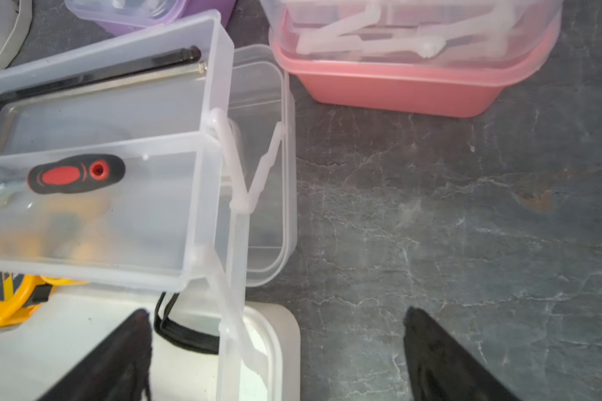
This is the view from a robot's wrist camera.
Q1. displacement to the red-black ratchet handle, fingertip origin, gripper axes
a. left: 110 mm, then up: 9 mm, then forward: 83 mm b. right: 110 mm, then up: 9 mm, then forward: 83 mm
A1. a

